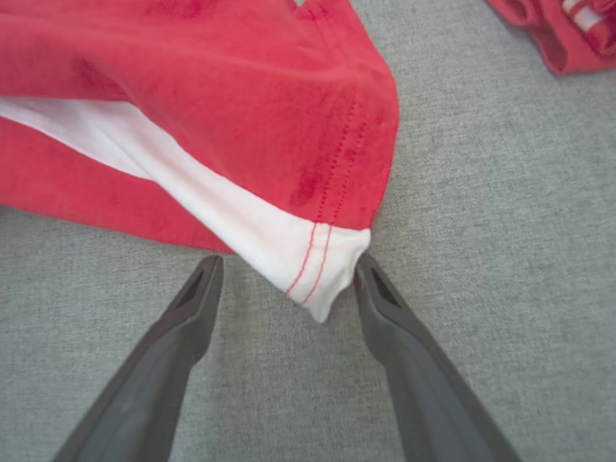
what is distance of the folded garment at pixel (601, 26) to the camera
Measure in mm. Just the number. 121
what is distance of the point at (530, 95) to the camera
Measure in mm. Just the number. 129
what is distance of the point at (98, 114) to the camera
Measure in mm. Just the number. 122
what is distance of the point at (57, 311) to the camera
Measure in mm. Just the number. 121
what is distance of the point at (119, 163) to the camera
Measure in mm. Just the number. 124
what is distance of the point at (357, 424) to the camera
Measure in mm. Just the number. 93
